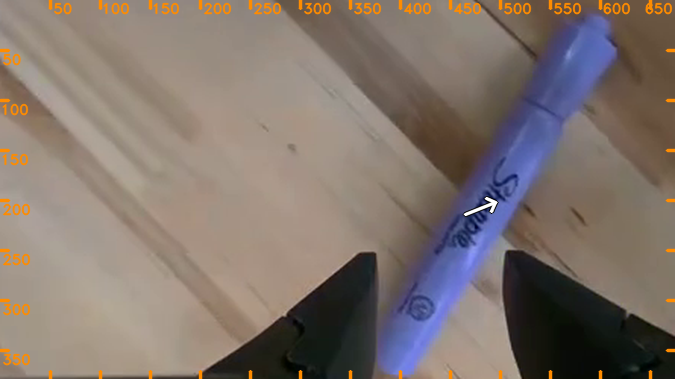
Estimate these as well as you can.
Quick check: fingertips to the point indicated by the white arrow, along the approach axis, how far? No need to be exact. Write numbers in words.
four centimetres

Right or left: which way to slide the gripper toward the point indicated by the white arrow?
right

